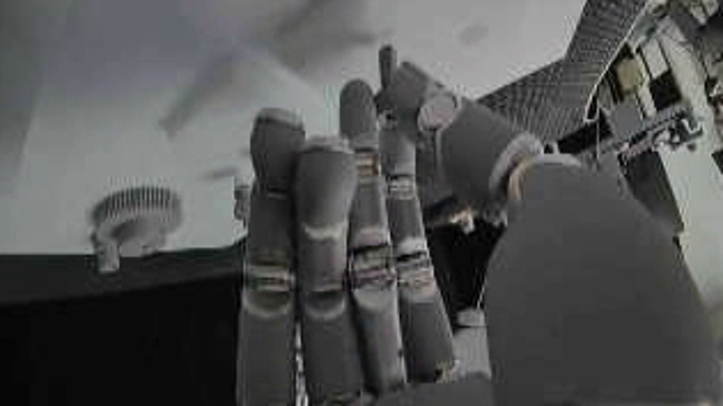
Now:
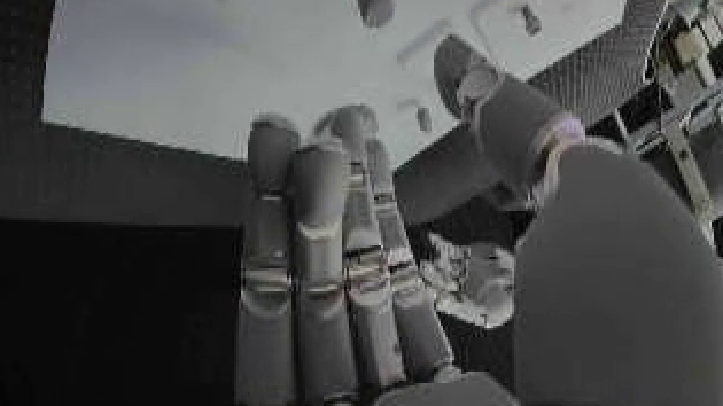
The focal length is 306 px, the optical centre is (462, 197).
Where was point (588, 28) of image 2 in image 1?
[517, 60]
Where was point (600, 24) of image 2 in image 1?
[535, 54]
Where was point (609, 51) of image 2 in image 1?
[553, 83]
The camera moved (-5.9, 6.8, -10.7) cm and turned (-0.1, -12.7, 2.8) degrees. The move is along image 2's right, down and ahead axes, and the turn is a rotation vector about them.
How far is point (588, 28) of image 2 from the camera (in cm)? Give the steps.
Same point in image 1: (517, 60)
Lens distortion: too large to triangulate
Estimated depth ≈ 31.9 cm
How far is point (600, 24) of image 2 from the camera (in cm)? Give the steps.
Same point in image 1: (535, 54)
Lens distortion: too large to triangulate
Estimated depth ≈ 31.9 cm
